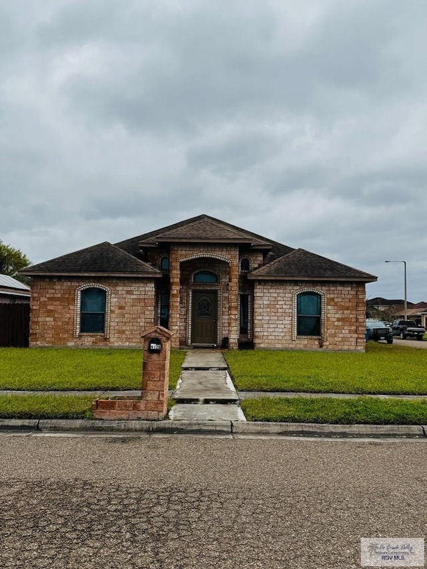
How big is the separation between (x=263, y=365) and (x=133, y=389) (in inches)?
204

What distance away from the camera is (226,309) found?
20422 millimetres

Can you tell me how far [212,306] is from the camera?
2056cm

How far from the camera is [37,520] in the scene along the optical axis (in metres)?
3.79

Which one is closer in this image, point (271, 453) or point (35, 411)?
point (271, 453)

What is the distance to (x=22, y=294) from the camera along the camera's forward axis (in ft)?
107

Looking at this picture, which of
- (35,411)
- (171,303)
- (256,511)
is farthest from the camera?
(171,303)

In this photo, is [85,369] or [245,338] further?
[245,338]

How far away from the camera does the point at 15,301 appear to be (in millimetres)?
31406

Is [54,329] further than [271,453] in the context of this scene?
Yes

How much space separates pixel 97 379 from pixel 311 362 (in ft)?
23.8

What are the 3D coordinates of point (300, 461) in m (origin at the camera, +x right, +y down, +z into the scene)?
(1.08, 2.19, 5.52)

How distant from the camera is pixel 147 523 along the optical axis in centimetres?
377

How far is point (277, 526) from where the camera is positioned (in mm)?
3732

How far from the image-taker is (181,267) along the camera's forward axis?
67.1ft

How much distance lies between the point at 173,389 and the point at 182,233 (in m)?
10.1

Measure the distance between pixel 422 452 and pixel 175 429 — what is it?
3.58 meters

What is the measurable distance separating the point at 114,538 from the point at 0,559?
2.66 feet

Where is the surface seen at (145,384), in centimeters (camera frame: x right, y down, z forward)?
(-116, 170, 759)

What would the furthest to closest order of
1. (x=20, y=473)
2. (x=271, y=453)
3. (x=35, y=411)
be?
1. (x=35, y=411)
2. (x=271, y=453)
3. (x=20, y=473)

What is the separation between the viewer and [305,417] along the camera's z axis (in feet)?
23.9

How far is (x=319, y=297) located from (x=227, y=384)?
9962mm

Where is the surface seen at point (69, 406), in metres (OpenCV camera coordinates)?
(-2.48, 2.10, 7.68)
